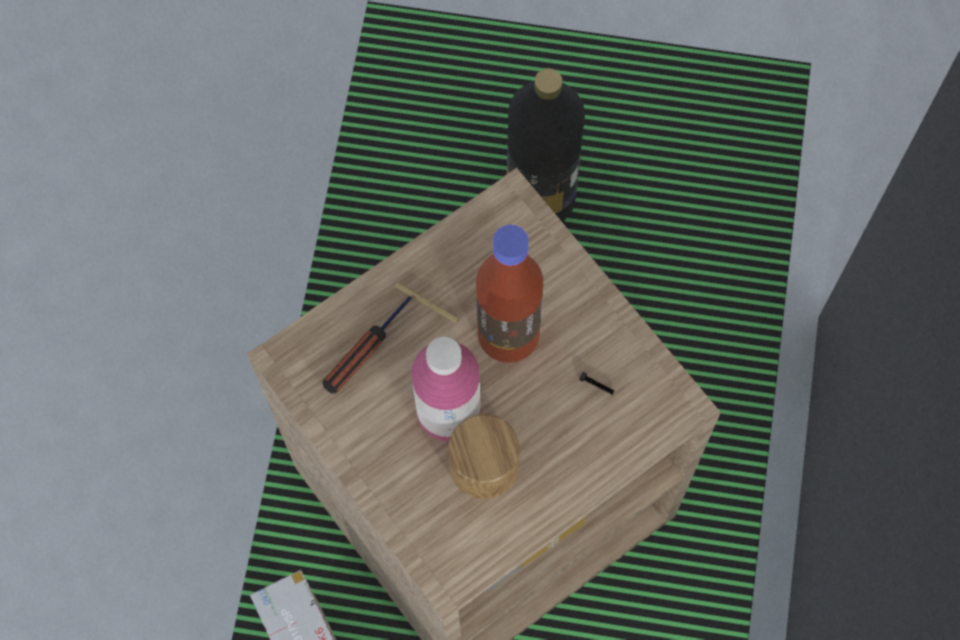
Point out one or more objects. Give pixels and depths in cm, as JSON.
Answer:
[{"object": "cylinder", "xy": [484, 456], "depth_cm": 151.2}]

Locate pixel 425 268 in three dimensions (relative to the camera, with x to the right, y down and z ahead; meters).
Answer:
(-0.053, -0.050, 1.642)

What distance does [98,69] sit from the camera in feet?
10.648

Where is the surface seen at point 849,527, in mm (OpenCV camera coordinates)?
(529, 297, 2402)

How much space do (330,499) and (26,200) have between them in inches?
60.83

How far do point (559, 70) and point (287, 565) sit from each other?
0.733 m

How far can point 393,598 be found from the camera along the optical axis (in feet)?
6.336

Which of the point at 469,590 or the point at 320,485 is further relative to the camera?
the point at 320,485

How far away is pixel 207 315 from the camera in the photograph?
3.071m

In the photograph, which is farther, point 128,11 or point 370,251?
point 128,11

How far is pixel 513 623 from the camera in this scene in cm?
193.4

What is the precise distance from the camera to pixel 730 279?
6.870 feet

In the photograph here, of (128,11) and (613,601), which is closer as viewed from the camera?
(613,601)

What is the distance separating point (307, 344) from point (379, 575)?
15.39 inches

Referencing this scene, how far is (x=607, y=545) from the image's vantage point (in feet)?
6.443

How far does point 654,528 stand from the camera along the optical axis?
6.464ft

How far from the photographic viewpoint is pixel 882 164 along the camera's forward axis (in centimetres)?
316.3

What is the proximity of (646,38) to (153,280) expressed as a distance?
1053mm
